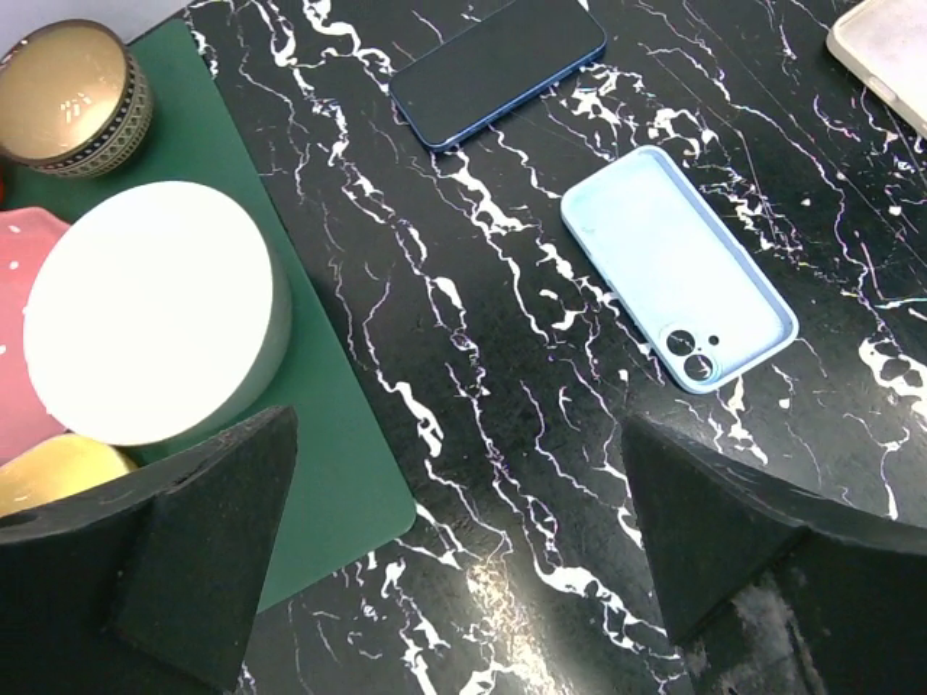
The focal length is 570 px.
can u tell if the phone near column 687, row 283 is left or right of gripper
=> right
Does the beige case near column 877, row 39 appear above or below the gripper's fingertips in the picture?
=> above
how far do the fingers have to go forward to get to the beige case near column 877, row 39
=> 30.3 cm
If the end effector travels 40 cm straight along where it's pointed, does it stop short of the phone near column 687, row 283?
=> no
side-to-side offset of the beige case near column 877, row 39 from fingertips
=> 26.2 cm right
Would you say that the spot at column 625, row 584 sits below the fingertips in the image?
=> yes
